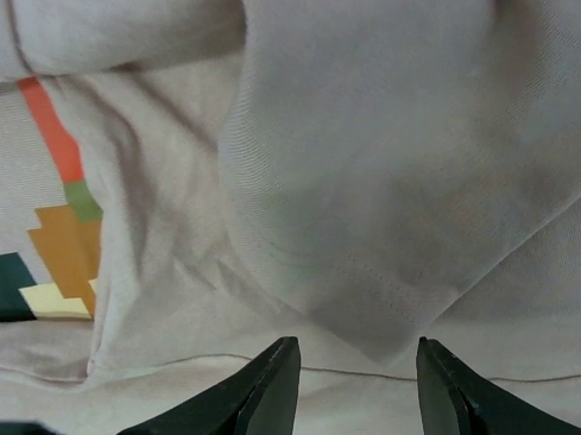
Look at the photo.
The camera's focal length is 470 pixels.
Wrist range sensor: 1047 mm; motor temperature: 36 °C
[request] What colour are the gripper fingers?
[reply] Black
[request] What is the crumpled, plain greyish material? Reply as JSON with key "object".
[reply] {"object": "fabric"}
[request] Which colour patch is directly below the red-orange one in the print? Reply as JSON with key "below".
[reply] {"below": "green"}
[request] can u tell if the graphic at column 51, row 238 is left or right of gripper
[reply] Left, that's it.
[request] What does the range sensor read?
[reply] The wrist range sensor reads 1047 mm.
